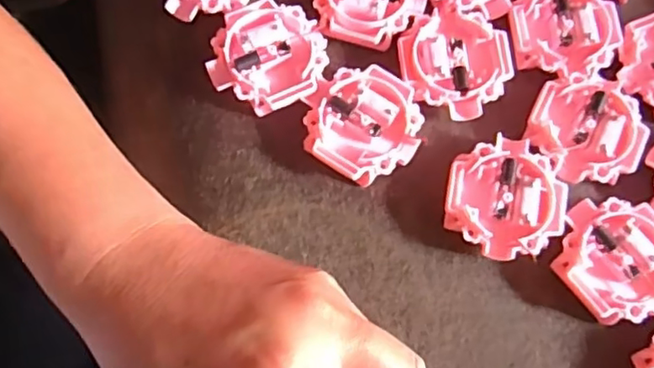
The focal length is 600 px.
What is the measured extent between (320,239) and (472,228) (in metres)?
0.068

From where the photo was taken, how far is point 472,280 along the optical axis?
0.894 feet

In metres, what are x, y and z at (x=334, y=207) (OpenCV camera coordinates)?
(0.004, 0.011, 0.278)

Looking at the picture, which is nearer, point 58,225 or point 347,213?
point 58,225

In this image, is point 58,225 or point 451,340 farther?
point 451,340

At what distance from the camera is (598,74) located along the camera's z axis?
0.291 metres

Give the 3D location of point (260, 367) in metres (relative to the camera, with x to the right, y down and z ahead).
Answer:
(-0.021, 0.056, 0.185)

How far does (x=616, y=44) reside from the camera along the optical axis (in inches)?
11.60

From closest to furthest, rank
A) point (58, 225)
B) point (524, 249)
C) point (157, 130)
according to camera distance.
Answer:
point (58, 225) < point (524, 249) < point (157, 130)

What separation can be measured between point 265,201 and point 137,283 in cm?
8.3

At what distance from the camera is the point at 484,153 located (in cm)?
27.5

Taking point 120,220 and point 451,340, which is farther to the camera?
point 451,340

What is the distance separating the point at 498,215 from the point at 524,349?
0.060 m

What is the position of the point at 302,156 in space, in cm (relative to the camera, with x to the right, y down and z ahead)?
(-1.2, -1.3, 28.2)

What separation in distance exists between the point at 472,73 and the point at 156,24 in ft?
0.523

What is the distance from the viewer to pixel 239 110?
0.286m

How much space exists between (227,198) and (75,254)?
0.255ft

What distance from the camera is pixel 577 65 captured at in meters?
0.290

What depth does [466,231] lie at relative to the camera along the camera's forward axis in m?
0.266

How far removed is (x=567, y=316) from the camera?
27.1 centimetres

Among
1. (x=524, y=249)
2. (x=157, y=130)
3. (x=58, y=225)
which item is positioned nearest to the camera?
(x=58, y=225)

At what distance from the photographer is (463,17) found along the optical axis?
29.6 centimetres

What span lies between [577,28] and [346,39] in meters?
0.113
